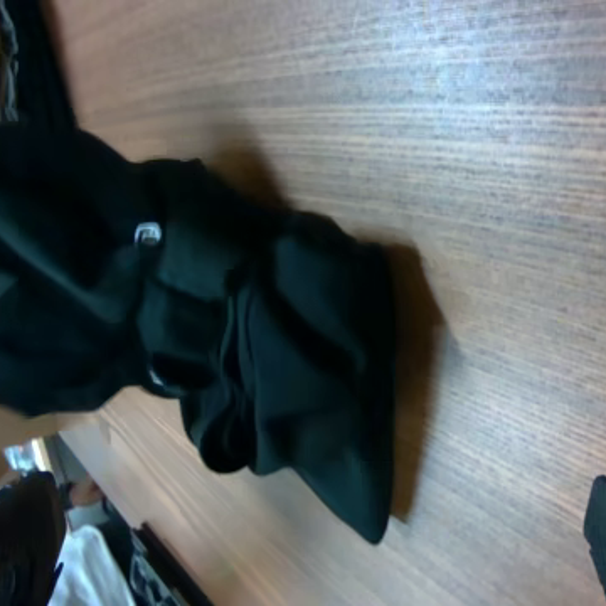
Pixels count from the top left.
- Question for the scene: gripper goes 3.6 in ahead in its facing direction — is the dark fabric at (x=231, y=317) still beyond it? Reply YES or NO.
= YES
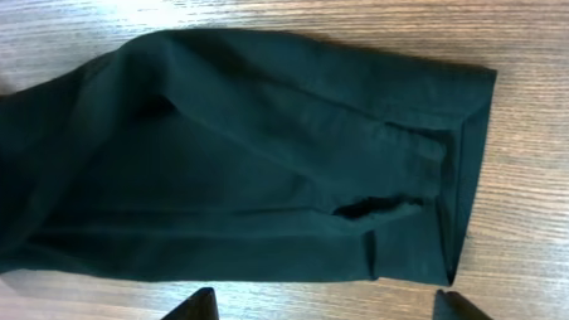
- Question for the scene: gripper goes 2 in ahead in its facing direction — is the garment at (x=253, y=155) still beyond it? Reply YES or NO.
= YES
